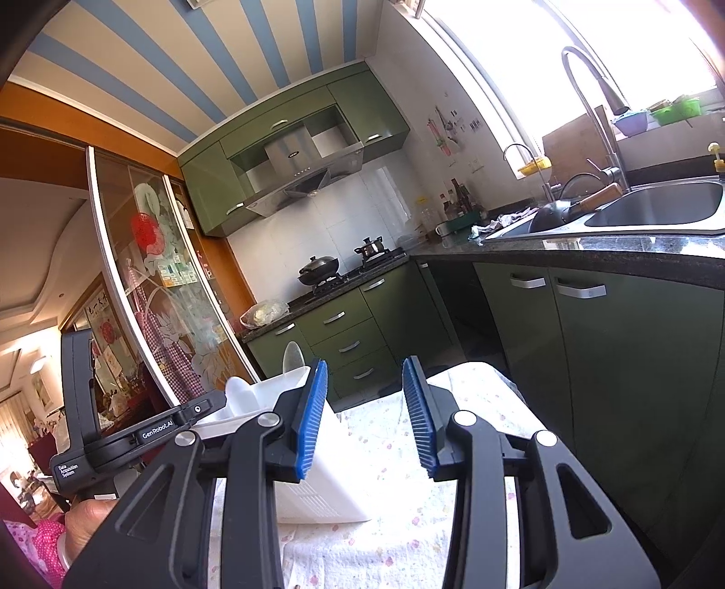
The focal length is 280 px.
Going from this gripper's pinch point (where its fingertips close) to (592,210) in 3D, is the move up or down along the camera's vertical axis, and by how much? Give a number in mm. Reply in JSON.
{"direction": "up", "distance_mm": 256}

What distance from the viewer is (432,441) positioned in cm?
6.9

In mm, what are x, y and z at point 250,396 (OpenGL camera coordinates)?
(-108, -96, -249)

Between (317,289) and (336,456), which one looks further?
(317,289)

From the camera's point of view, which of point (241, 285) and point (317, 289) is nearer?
point (317, 289)

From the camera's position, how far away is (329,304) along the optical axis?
71.10 inches

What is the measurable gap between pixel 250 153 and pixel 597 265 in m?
2.30

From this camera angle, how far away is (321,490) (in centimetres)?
19.8

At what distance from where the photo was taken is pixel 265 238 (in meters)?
2.28

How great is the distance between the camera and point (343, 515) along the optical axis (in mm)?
207

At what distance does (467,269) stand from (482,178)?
863mm

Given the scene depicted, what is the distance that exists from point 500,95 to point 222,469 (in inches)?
65.09

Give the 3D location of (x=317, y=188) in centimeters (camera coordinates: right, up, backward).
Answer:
(-33.1, 87.1, -206.4)

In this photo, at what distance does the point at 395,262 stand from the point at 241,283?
52.42 inches

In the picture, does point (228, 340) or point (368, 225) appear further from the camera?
point (368, 225)

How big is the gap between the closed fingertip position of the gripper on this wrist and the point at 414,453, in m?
0.21

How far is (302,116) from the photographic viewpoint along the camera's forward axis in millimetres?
1763

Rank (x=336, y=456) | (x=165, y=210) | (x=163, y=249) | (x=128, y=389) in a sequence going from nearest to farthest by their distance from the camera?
(x=336, y=456), (x=163, y=249), (x=165, y=210), (x=128, y=389)

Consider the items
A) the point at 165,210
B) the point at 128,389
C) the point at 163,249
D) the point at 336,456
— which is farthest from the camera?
the point at 128,389

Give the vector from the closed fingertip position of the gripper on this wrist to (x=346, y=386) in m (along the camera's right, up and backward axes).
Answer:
(-0.098, -0.579, -1.791)

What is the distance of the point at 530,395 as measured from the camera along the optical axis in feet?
2.71

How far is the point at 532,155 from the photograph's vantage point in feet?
2.97

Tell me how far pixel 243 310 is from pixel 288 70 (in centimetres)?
190.4

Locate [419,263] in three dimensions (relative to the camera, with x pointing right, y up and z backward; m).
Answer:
(0.361, 0.222, -1.668)

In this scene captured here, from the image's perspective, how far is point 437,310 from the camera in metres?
1.80

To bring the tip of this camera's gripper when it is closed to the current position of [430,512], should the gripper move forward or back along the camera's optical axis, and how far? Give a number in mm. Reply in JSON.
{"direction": "forward", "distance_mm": 60}

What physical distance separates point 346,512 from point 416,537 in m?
0.07
